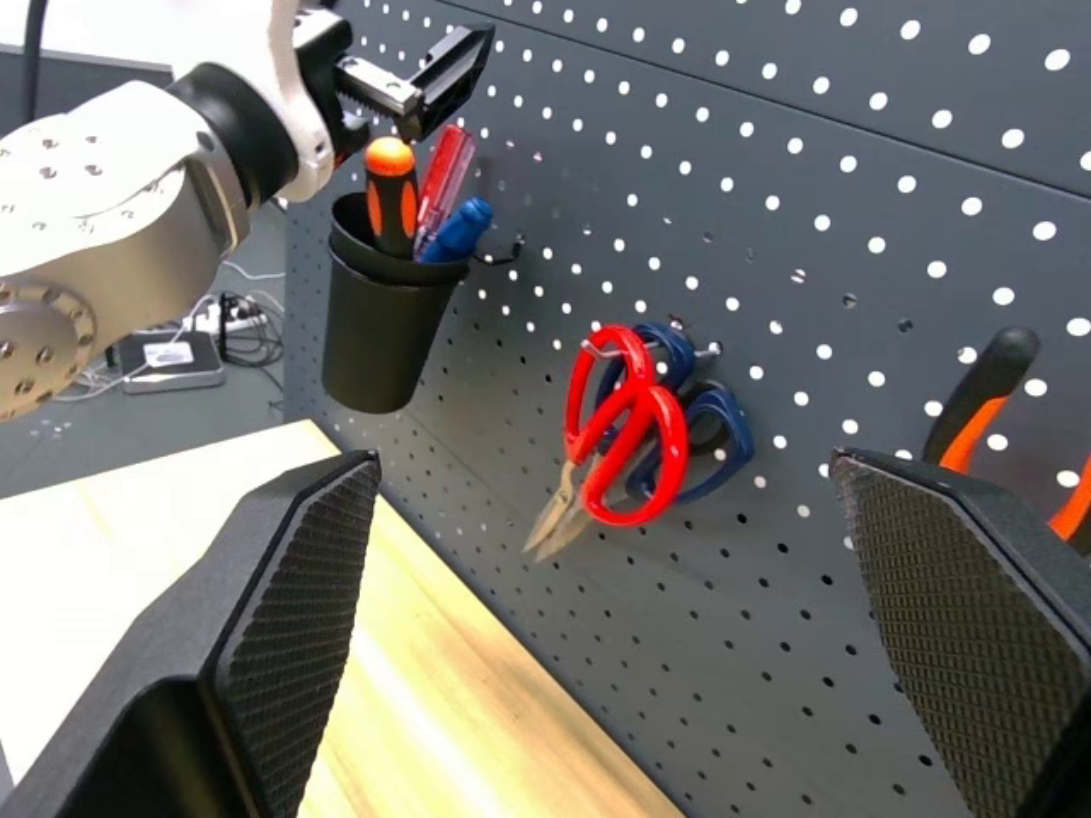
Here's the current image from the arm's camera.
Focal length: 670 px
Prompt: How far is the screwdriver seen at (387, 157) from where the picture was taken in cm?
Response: around 32.3 centimetres

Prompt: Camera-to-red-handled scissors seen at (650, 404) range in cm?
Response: around 31.0 centimetres

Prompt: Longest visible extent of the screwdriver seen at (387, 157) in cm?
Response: around 6.4 centimetres

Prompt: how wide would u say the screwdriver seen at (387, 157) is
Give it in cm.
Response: around 2.5 centimetres

